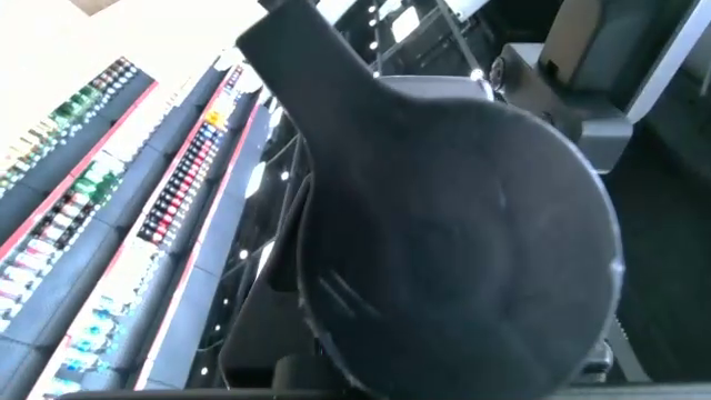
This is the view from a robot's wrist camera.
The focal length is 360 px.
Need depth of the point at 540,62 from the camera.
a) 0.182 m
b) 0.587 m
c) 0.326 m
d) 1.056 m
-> a
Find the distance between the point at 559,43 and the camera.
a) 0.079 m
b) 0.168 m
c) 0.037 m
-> b
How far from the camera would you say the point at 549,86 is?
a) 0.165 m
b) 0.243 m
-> a
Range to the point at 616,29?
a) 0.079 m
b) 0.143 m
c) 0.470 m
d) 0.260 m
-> b
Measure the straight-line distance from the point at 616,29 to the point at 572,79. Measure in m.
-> 0.023 m
